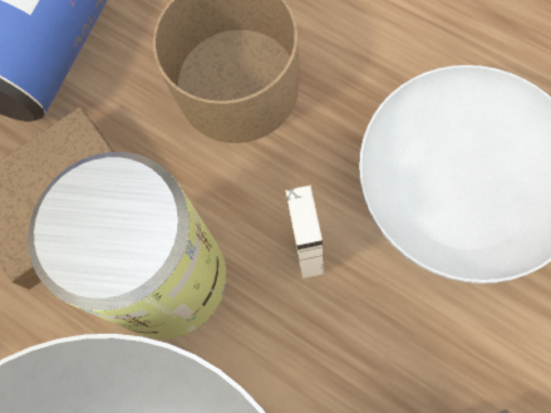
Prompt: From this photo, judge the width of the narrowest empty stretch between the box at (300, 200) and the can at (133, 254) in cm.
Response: 4.1

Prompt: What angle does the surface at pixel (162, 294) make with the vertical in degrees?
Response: 0

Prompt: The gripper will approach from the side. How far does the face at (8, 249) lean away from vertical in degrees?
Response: 90

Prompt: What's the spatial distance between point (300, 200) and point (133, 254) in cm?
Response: 8.1

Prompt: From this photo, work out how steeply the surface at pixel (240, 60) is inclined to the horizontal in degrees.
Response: 0

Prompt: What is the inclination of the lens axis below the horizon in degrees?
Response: 74

